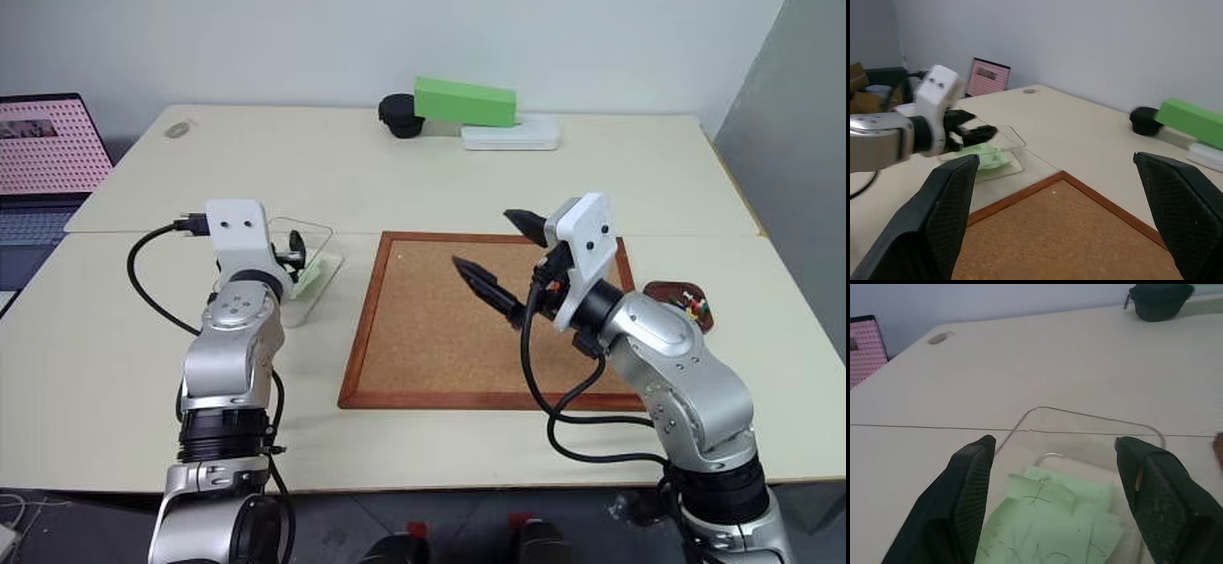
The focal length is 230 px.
- For this image, is the camera closer to the green note at (1051, 520) or not, when compared with pixel (858, 356)? Answer yes or no.
- Yes.
- how about pixel (1153, 539), is it farther than 13 cm from the camera
Answer yes or no.
- No.
- Give me the range from the camera to pixel (929, 489).
- 6.4 cm, roughly.
- How far is pixel (1067, 530) from me, looking through this camera?
- Estimated at 15.9 cm.
- how far away is pixel (1005, 556) from the camera in this shot
- I'd say 15.6 cm.
- Could you estimate how far pixel (1161, 488) is from the camera?
- Roughly 6.4 cm from the viewpoint.
